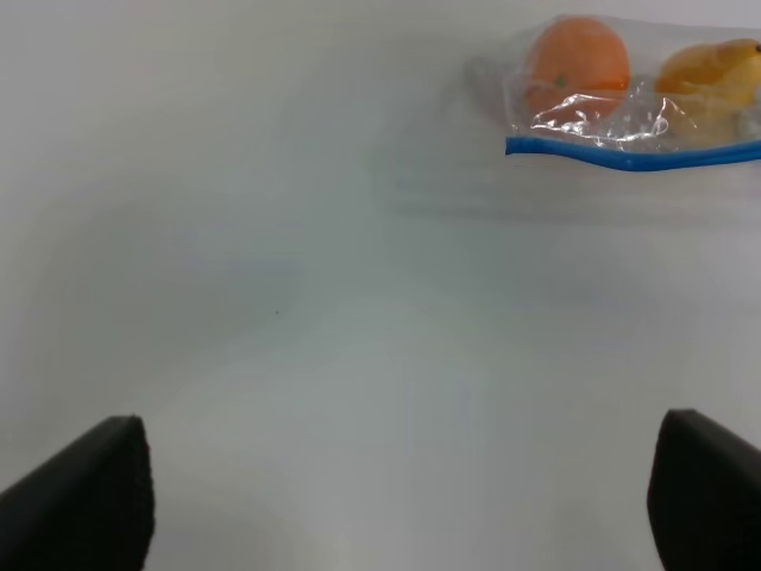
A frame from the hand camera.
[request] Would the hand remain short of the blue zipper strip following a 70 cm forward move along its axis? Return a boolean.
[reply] False
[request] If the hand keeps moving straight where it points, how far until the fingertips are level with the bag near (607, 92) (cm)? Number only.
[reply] 39.8
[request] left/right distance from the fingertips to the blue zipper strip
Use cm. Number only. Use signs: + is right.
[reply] 9.2
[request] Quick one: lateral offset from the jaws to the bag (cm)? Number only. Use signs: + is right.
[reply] 14.6
